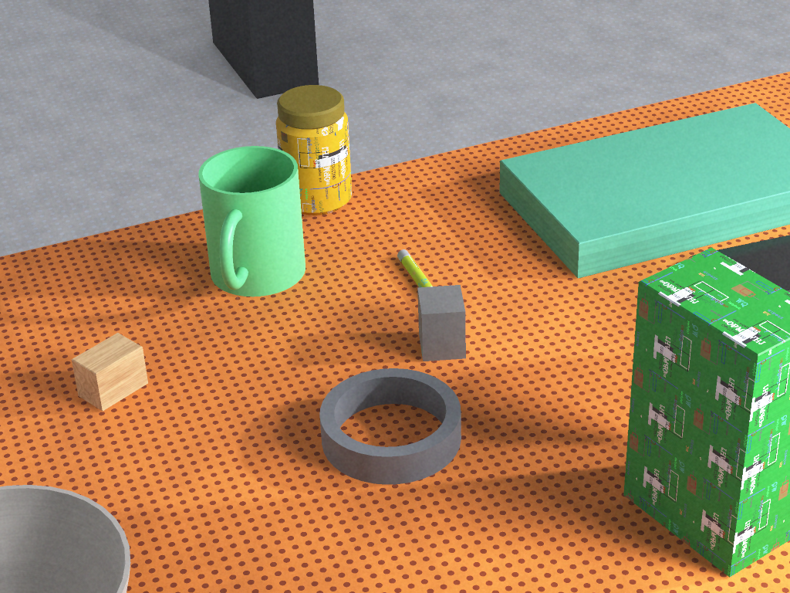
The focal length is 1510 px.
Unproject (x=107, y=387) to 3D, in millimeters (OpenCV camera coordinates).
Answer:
(-203, 64, 1064)

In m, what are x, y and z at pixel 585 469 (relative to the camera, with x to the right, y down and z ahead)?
(0.127, 0.115, 1.002)

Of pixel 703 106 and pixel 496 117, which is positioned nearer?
pixel 703 106

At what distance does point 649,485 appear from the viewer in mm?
949

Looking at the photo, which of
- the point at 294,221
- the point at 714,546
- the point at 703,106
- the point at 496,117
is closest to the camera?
the point at 714,546

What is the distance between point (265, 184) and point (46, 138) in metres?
1.697

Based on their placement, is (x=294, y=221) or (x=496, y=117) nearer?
(x=294, y=221)

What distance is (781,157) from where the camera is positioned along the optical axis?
127.2 centimetres

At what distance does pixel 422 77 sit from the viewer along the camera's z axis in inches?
116.78

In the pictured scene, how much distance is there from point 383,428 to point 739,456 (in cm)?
27.3

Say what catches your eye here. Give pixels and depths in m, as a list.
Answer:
- box (712,408): 0.870 m
- block (442,323): 1.089 m

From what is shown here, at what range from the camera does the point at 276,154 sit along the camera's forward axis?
3.903 ft

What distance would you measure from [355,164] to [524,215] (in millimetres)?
1443

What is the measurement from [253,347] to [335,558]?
237mm

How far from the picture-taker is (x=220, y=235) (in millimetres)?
1162

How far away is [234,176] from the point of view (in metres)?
1.203

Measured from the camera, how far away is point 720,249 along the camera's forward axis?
1203 mm

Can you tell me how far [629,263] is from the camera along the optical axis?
1202 millimetres
